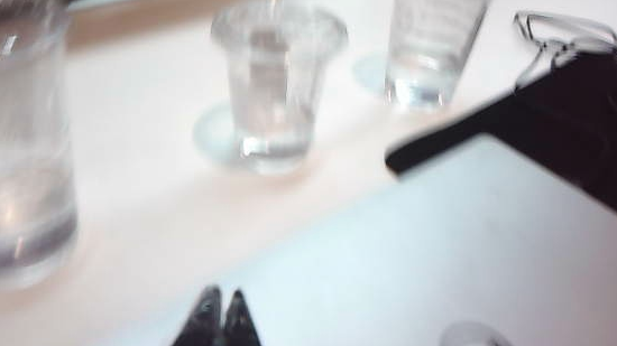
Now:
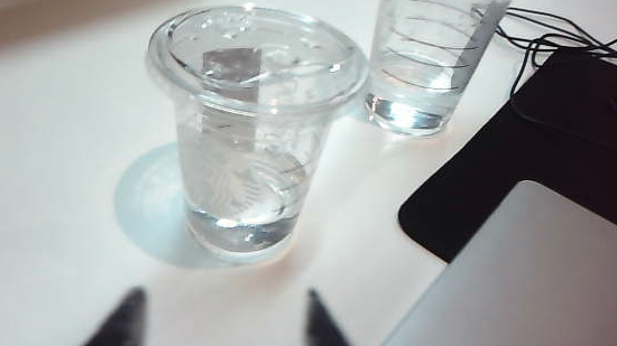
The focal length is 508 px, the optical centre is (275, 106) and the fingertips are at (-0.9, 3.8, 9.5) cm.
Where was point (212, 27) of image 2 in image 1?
[254, 15]
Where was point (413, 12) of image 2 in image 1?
[415, 11]
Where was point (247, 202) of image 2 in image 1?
[269, 126]
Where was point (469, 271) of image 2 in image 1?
[414, 188]
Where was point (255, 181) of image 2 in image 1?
[273, 112]
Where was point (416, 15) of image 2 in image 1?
[418, 13]
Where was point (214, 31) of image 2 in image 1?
[255, 17]
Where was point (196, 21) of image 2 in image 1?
[244, 11]
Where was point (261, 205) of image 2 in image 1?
[278, 130]
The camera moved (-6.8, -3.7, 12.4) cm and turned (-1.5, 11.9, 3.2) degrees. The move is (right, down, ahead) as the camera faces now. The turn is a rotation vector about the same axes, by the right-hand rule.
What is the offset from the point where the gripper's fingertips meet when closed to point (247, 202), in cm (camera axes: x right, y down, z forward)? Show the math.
Match in image 1: (269, 126)
Lens distortion: small
With the camera's turn undone = (269, 126) rotated by (1.5, -11.9, -3.2) degrees = (163, 116)
Disparity in y = 116 − 202 = -86 px
Pixels from centre = 116 − 106 = 10 px
Depth = (focal length × move down − pixels from centre × move ahead) / disparity = (508 × (-3.7) − 10 × 12.4) / (-86) = (-1879.6 − 124) / (-86) = -2003.6 / (-86) = 23.3 cm
Right of the camera = (x − centre x) × depth / focal length = (247 − 275) × 23.3 / 508 = -1.3 cm
Down from the camera = (y − centre y) × depth / focal length = (202 − 106) × 23.3 / 508 = 4.4 cm
From the fingertips = (right, down, depth) − fingertips = (-1.3, 4.4, 23.3) − (-0.9, 3.8, 9.5) = (-0.4, 0.6, 13.8) cm
Is that point where the fingertips would close? no
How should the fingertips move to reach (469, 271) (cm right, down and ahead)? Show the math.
Match in image 1: (414, 188)
Lens distortion: small
With the camera's turn undone = (414, 188) rotated by (1.5, -11.9, -3.2) degrees = (309, 167)
Disparity in x = 309 − 469 = -160 px
Pixels from centre = 309 − 275 = 34 px
Depth = (focal length × move right − pixels from centre × move ahead) / disparity = (508 × (-6.8) − 34 × 12.4) / (-160) = (-3454.4 − 421.6) / (-160) = -3876 / (-160) = 24.2 cm
Right of the camera = (x − centre x) × depth / focal length = (469 − 275) × 24.2 / 508 = 9.2 cm
Down from the camera = (y − centre y) × depth / focal length = (271 − 106) × 24.2 / 508 = 7.9 cm
From the fingertips = (right, down, depth) − fingertips = (9.2, 7.9, 24.2) − (-0.9, 3.8, 9.5) = (10.1, 4.1, 14.7) cm
Is that point where the fingertips would close? no
